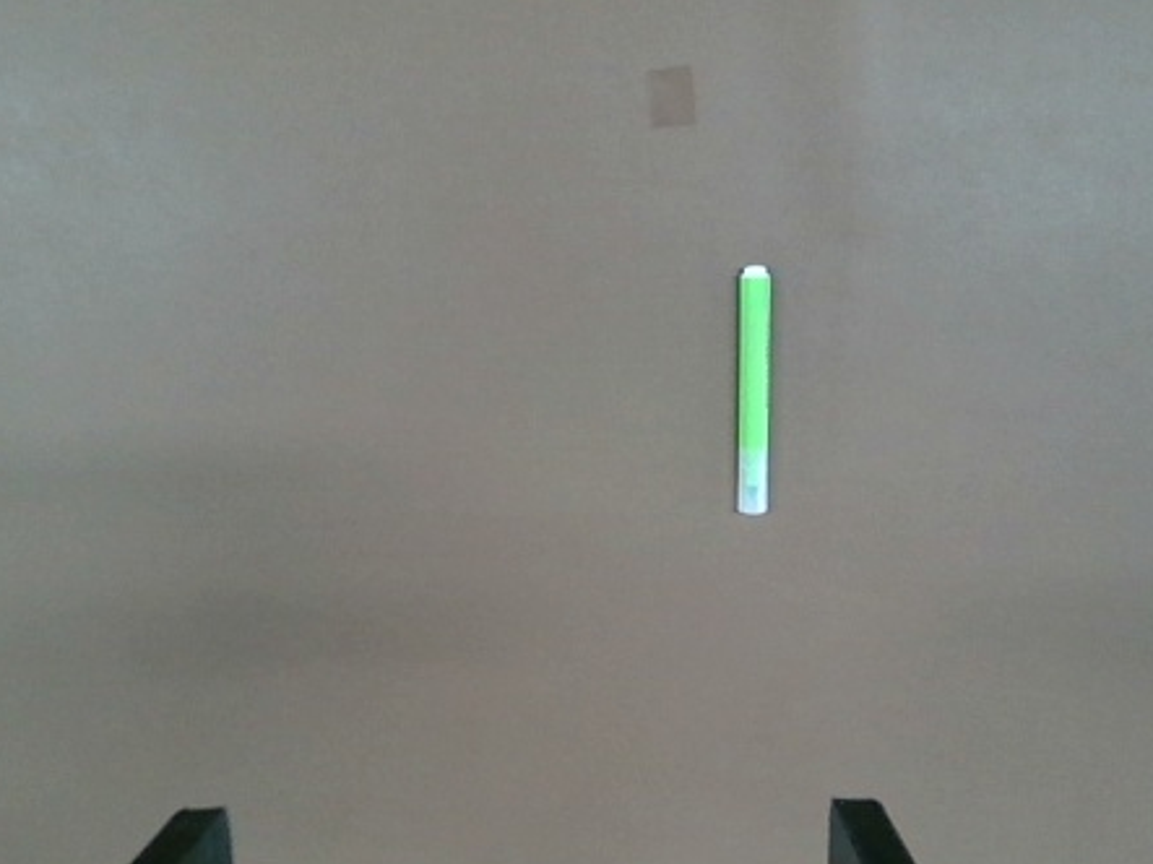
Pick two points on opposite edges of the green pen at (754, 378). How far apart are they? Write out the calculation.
Real size ~ 13.3 cm
Edge pixels: (752, 514), (756, 266)
Size in pixels = sqrt((756 - 752)**2 + (514 - 266)**2) = 248 px
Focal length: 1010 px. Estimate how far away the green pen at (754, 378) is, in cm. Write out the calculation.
Depth = focal length * real size / size in pixels = 1010 * 13.3 / 248 = 54.2 cm
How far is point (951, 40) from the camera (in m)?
0.516
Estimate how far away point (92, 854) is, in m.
0.591
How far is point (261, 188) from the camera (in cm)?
53.2
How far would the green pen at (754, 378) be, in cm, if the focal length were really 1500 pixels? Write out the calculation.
Depth = focal length * real size / size in pixels = 1500 * 13.3 / 248 = 80.4 cm
